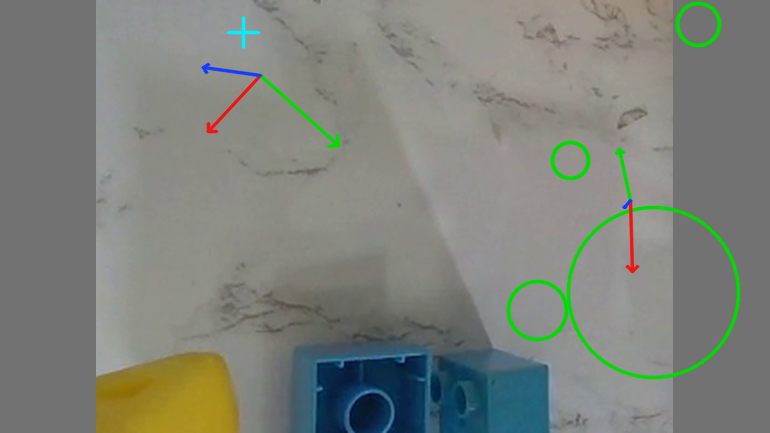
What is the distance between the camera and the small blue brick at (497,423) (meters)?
0.184m.

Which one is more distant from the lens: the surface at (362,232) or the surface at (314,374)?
The surface at (362,232).

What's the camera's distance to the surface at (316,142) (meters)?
0.201m.

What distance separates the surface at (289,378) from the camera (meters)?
0.198m.

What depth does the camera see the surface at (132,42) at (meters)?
0.186m.

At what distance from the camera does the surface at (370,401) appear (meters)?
0.187m.

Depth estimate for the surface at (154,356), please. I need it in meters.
0.187m.

